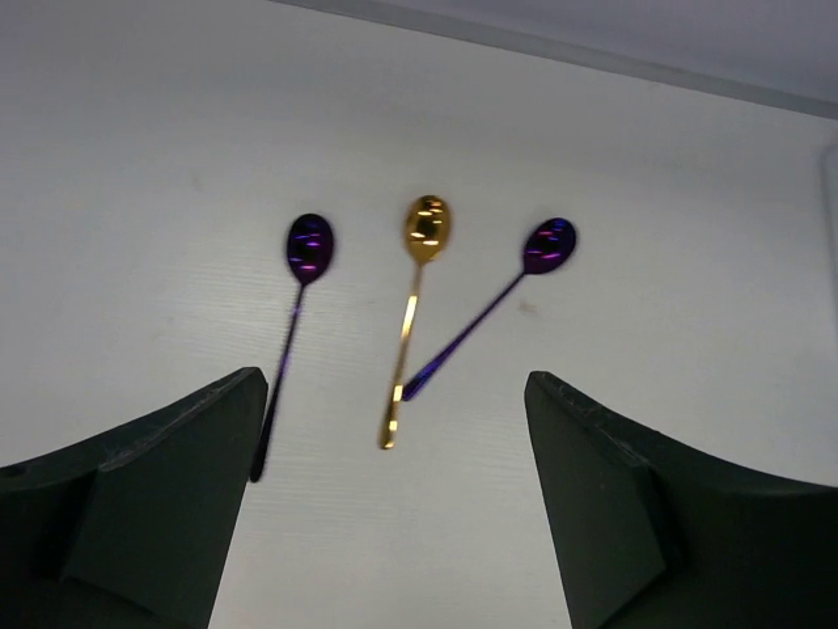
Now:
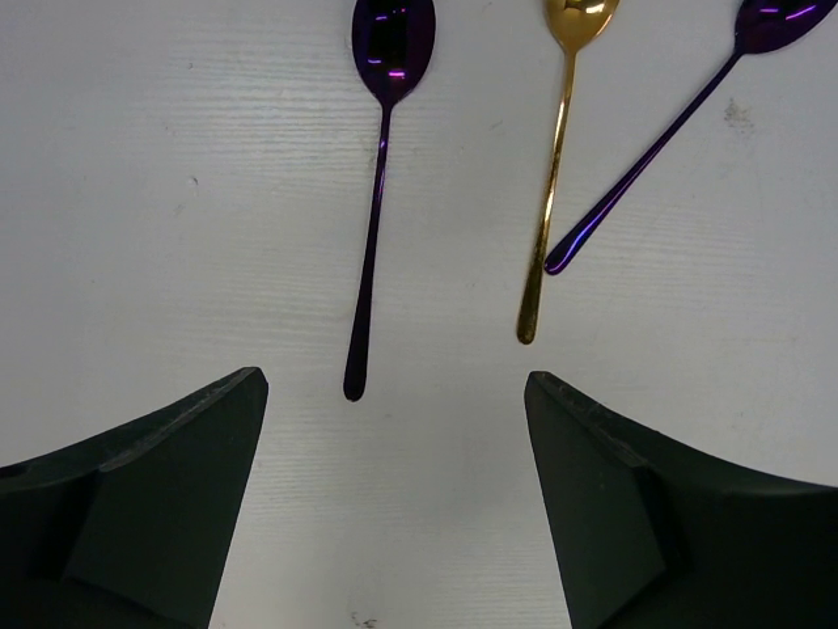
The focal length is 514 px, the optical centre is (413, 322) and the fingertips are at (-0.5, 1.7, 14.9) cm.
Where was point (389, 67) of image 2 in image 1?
[305, 263]
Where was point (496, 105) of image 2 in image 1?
[371, 291]
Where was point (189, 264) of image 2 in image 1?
[156, 372]
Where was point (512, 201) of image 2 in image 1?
[379, 350]
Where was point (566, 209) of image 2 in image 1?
[416, 357]
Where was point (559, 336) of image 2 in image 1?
[409, 445]
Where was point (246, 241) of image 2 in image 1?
[197, 361]
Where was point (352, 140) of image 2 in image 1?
[277, 304]
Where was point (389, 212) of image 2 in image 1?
[295, 351]
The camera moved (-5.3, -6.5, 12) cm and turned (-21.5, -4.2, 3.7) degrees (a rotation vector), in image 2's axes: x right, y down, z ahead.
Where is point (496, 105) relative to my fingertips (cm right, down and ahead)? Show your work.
Same point in image 1: (371, 291)
Lens distortion: small
With the camera's turn undone = (371, 291) rotated by (21.5, 4.2, -3.7) degrees = (398, 85)
Parallax in x = 398 - 496 = -98 px
Pixels from centre = 398 - 413 = -15 px
Depth = (focal length × move right - pixels from centre × move ahead) / parallax = (514 × (-5.3) - (-15) × 12) / (-98) = (-2724.2 - (-180)) / (-98) = -2544.2 / (-98) = 26.0 cm
Right of the camera = (x - centre x) × depth / focal length = (496 - 413) × 26.0 / 514 = 4.2 cm
Down from the camera = (y - centre y) × depth / focal length = (105 - 322) × 26.0 / 514 = -11.0 cm
Offset = (right, down, depth) - fingertips = (4.2, -11.0, 26.0) - (-0.5, 1.7, 14.9) = (4.7, -12.7, 11.1) cm
If I closed now, would that point be between the fingertips? no
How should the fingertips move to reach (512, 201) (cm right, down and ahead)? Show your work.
Same point in image 1: (379, 350)
Lens distortion: small
With the camera's turn undone = (379, 350) rotated by (21.5, 4.2, -3.7) degrees = (412, 152)
Parallax in x = 412 - 512 = -100 px
Pixels from centre = 412 - 413 = -1 px
Depth = (focal length × move right - pixels from centre × move ahead) / parallax = (514 × (-5.3) - (-1) × 12) / (-100) = (-2724.2 - (-12)) / (-100) = -2712.2 / (-100) = 27.1 cm
Right of the camera = (x - centre x) × depth / focal length = (512 - 413) × 27.1 / 514 = 5.2 cm
Down from the camera = (y - centre y) × depth / focal length = (201 - 322) × 27.1 / 514 = -6.4 cm
Offset = (right, down, depth) - fingertips = (5.2, -6.4, 27.1) - (-0.5, 1.7, 14.9) = (5.7, -8.1, 12.2) cm
If I closed now, would that point be between the fingertips? no
